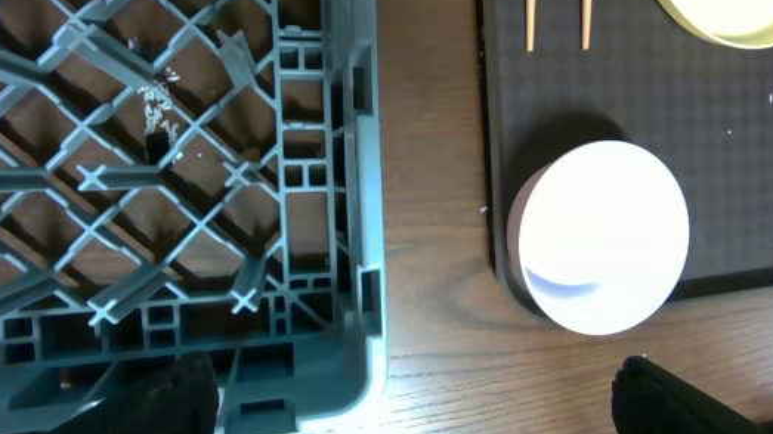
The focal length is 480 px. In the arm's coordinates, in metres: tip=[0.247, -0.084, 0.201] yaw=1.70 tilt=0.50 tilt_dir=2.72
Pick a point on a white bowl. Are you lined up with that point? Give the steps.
White bowl: pixel (599, 217)
Where the gripper would land: (323, 251)
Offset right in the image ~ 0.188 m
Offset up in the image ~ 0.020 m
Image right, in the arm's axes = (cos(yaw), sin(yaw)) = (cos(1.70), sin(1.70)) = (-0.129, 0.992)
Image up, in the arm's axes = (-sin(yaw), cos(yaw)) = (-0.992, -0.129)
Move = offset right * image right + offset up * image up = 0.188 * (-0.129, 0.992) + 0.020 * (-0.992, -0.129) = (-0.044, 0.184) m
Target = tip + move = (0.247, -0.084) + (-0.044, 0.184) = (0.203, 0.100) m
Length of the move = sqrt((-0.044)**2 + 0.184**2) = 0.189 m
Lined up (within 0.02 m)? 0.189 >= 0.02, so no
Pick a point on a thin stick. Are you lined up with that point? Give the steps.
Thin stick: pixel (529, 2)
Where the gripper would land: (323, 251)
Offset right in the image ~ 0.132 m
Offset up in the image ~ 0.162 m
Image right, in the arm's axes = (cos(yaw), sin(yaw)) = (cos(1.70), sin(1.70)) = (-0.129, 0.992)
Image up, in the arm's axes = (-sin(yaw), cos(yaw)) = (-0.992, -0.129)
Move = offset right * image right + offset up * image up = 0.132 * (-0.129, 0.992) + 0.162 * (-0.992, -0.129) = (-0.178, 0.110) m
Target = tip + move = (0.247, -0.084) + (-0.178, 0.110) = (0.069, 0.026) m
Length of the move = sqrt((-0.178)**2 + 0.110**2) = 0.209 m
Lined up (within 0.02 m)? 0.209 >= 0.02, so no
